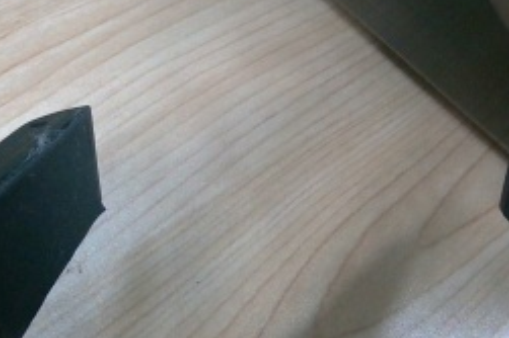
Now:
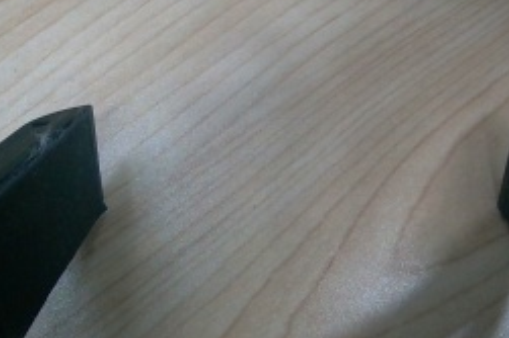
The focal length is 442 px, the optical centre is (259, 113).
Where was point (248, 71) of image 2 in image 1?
[197, 161]
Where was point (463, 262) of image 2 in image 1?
[370, 330]
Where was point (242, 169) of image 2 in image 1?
[188, 248]
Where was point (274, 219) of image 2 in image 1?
[214, 294]
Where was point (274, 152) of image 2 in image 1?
[217, 234]
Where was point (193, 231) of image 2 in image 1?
[143, 305]
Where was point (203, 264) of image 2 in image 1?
[151, 335]
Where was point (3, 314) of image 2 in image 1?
on the gripper
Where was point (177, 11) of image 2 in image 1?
[137, 104]
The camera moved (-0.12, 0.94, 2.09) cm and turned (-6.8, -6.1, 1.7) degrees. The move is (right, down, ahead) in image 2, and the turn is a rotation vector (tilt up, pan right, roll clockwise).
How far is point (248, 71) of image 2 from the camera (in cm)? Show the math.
Match in image 1: (197, 161)
Lens distortion: small
Without the rotation = (197, 161) rotated by (6.8, 6.1, -1.7) degrees = (245, 109)
Parallax in y = 109 - 71 = 38 px
Pixels from centre = 109 - 113 = -4 px
Depth = (focal length * move down - pixels from centre * move ahead) / parallax = (442 * 0.94 - (-4) * 2.09) / 38 = (415.48 - (-8.36)) / 38 = 423.84 / 38 = 11.2 cm
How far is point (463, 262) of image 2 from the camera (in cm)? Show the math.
Match in image 1: (370, 330)
Lens distortion: small
Without the rotation = (370, 330) rotated by (6.8, 6.1, -1.7) degrees = (420, 270)
Parallax in x = 420 - 463 = -43 px
Pixels from centre = 420 - 259 = 161 px
Depth = (focal length * move right - pixels from centre * move ahead) / parallax = (442 * (-0.12) - 161 * 2.09) / (-43) = (-53.04 - 336.49) / (-43) = -389.53 / (-43) = 9.1 cm
